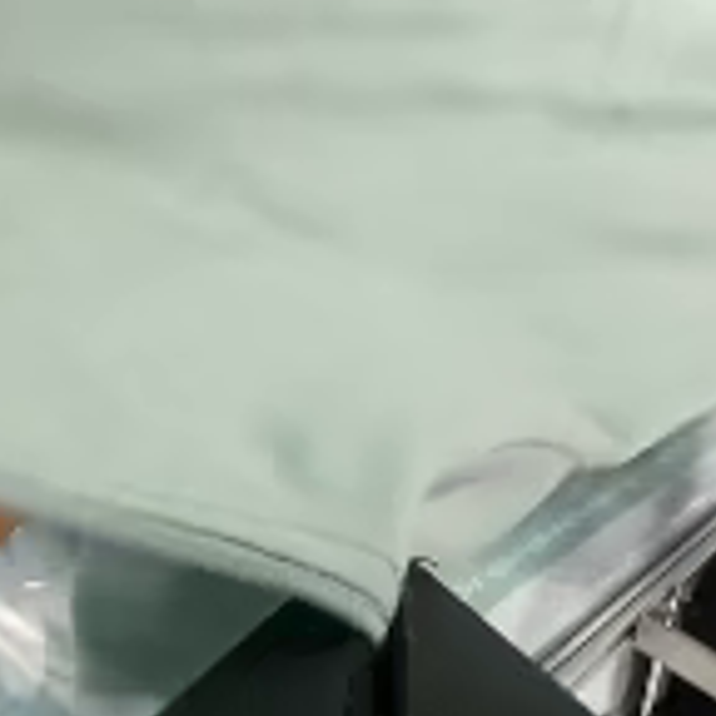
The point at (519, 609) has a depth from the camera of 51.2 centimeters.
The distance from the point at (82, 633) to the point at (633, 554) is 40.5 centimeters.
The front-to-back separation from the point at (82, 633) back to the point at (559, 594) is 26.7 centimeters.
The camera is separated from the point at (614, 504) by 57.5 centimeters.
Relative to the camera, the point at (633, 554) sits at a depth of 62.4 centimeters.
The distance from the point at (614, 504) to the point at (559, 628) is 6.6 centimeters.
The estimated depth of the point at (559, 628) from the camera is 56.2 centimeters.
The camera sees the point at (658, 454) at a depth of 61.3 centimeters.
